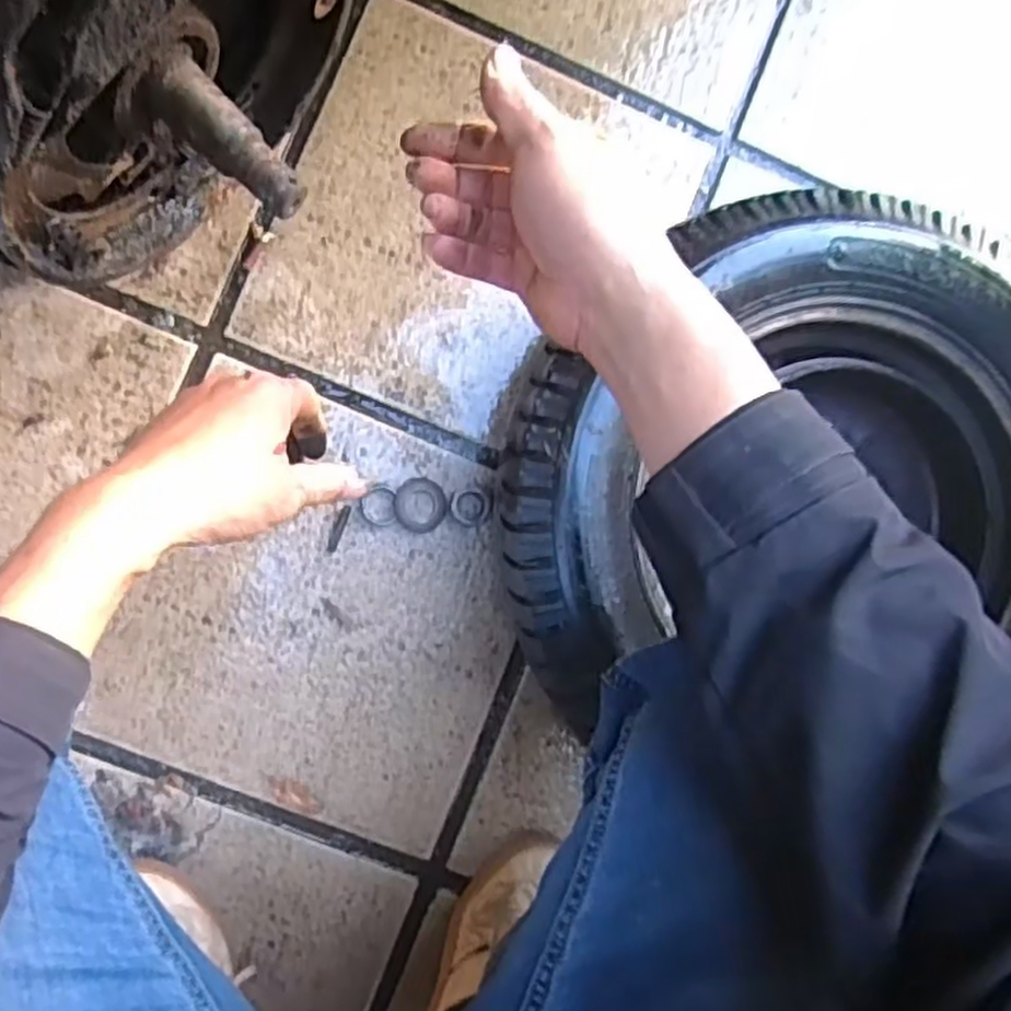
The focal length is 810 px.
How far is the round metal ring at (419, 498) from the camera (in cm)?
65.7
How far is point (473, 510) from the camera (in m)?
0.657
